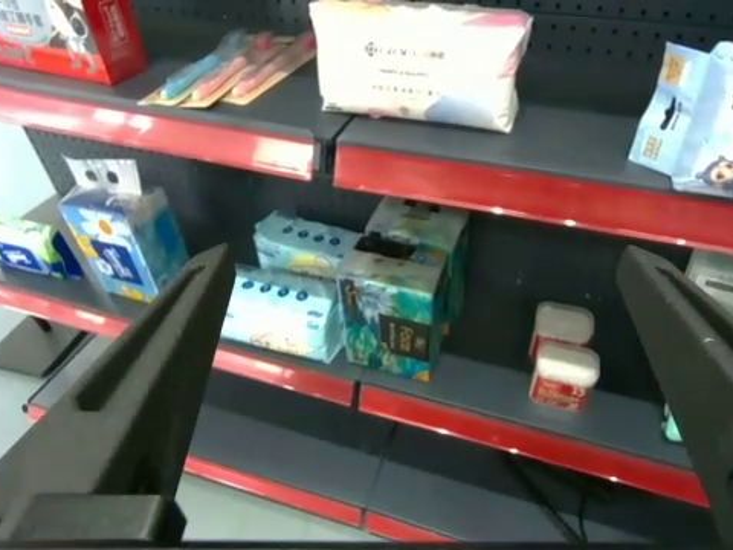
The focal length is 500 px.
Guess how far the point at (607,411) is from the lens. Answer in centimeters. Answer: About 69.1 centimeters
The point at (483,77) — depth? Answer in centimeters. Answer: About 45.3 centimeters
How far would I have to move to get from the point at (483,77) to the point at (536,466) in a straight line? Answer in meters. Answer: About 0.811 meters
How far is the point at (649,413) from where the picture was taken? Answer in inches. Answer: About 27.1 inches
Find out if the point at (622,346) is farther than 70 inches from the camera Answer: No
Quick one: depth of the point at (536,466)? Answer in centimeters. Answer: About 98.1 centimeters
